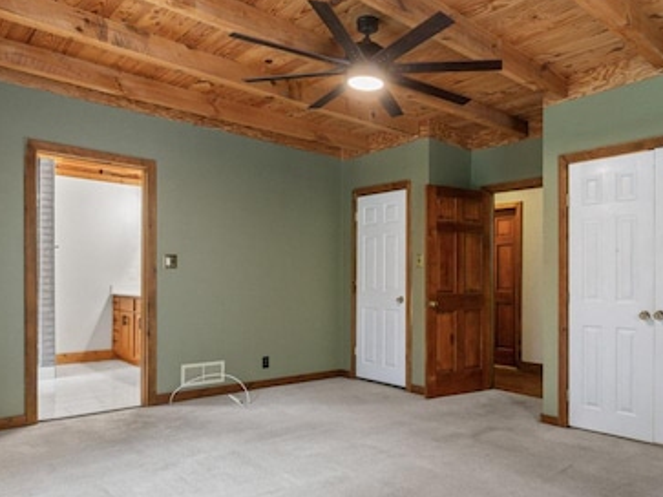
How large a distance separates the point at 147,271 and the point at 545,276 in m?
3.59

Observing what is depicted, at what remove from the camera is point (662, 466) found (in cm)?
287

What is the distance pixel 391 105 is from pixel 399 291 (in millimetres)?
2377

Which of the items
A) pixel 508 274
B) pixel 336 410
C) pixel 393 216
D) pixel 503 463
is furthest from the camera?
pixel 508 274

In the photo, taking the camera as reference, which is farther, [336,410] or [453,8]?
[336,410]

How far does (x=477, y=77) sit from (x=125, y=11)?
8.42 ft

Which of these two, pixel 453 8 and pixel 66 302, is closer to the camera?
pixel 453 8

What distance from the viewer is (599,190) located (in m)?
3.72

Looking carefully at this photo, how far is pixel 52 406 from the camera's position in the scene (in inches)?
195

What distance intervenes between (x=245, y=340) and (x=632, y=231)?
3.86m

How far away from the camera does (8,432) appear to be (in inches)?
164

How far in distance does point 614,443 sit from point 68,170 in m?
7.49

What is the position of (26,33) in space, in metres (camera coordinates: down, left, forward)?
(-1.48, 2.07, 3.98)

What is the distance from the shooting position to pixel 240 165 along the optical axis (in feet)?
18.4

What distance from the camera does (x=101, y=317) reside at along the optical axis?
8150 mm

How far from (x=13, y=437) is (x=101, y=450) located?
0.85 meters

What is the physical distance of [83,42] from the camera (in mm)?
4020

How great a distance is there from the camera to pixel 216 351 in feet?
17.4

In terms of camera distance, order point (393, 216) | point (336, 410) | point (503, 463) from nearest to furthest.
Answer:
point (503, 463), point (336, 410), point (393, 216)

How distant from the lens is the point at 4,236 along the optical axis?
4354 millimetres

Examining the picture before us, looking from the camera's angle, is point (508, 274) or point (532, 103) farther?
point (508, 274)

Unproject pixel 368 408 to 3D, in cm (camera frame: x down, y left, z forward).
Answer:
(147, -36, 456)

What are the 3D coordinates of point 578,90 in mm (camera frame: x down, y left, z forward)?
(-1267, -1995, 3919)
